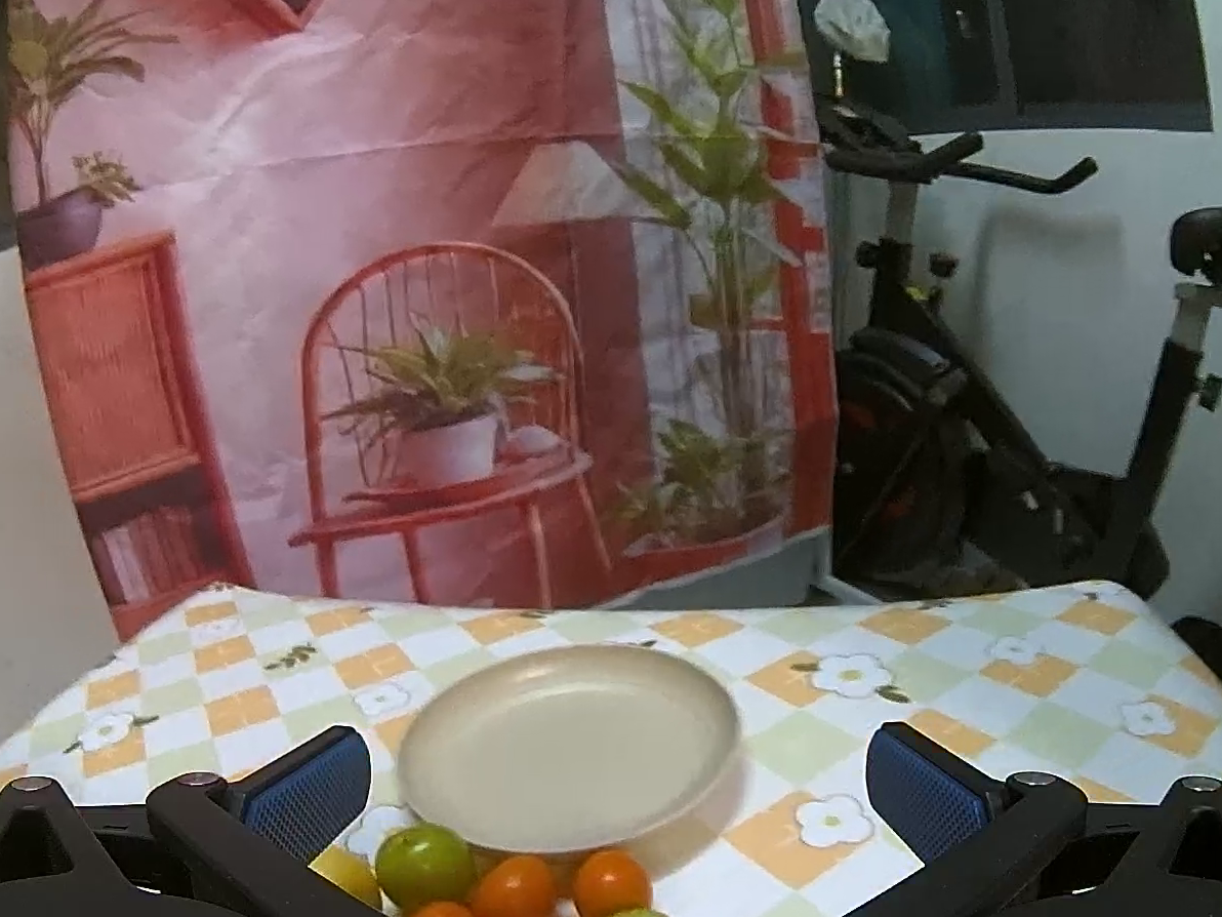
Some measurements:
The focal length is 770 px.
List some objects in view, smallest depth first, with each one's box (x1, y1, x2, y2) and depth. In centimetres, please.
- yellow lemon: [310, 844, 380, 909]; 30.7 cm
- green apple: [374, 824, 477, 916]; 31.7 cm
- beige plate: [398, 645, 741, 855]; 44.6 cm

